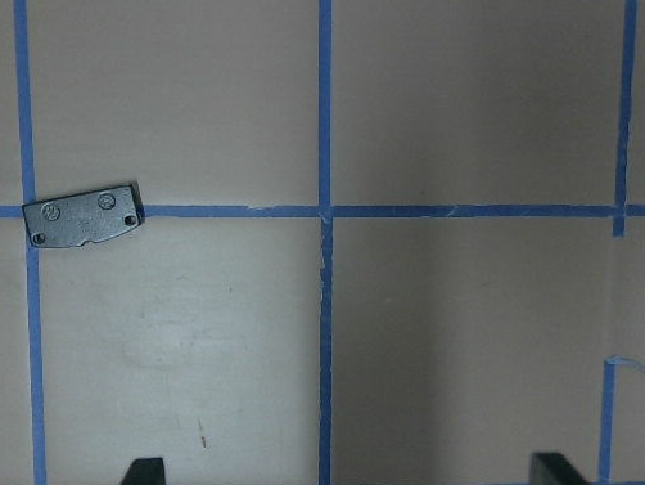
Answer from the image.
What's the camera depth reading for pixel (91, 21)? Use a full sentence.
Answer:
Along the camera's viewing axis, pixel (91, 21) is 464 mm out.
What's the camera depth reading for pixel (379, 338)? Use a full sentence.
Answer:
Along the camera's viewing axis, pixel (379, 338) is 498 mm out.
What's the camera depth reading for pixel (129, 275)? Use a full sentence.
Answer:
Along the camera's viewing axis, pixel (129, 275) is 482 mm out.
